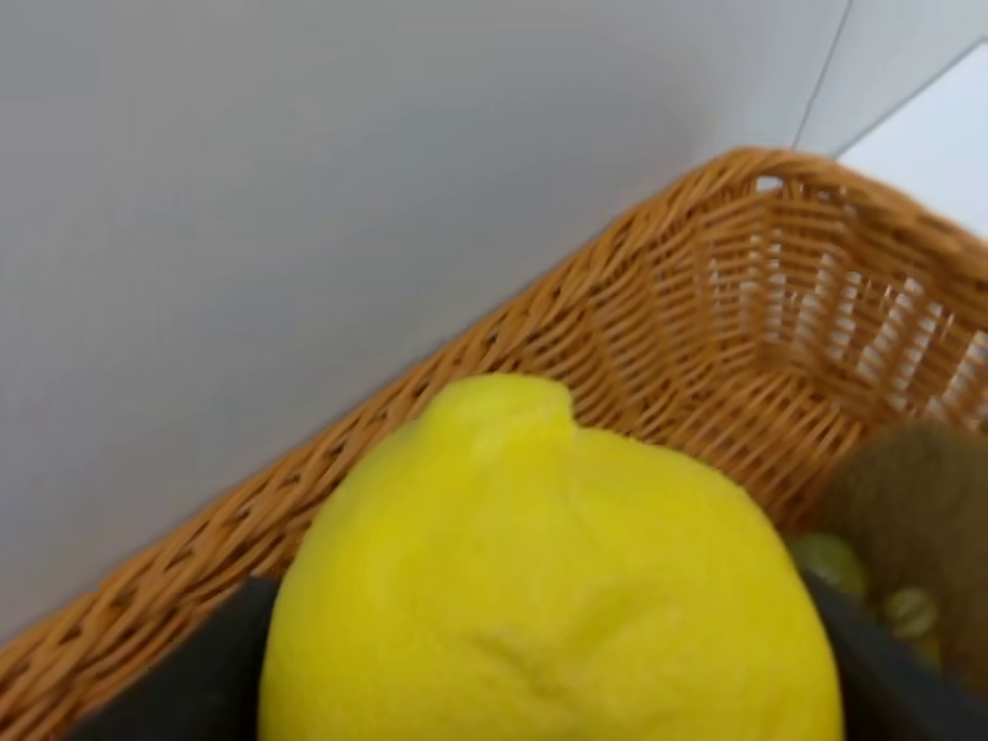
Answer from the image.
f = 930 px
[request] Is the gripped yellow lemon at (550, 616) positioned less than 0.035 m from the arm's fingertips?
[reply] No
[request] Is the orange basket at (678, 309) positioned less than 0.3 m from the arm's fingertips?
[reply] Yes
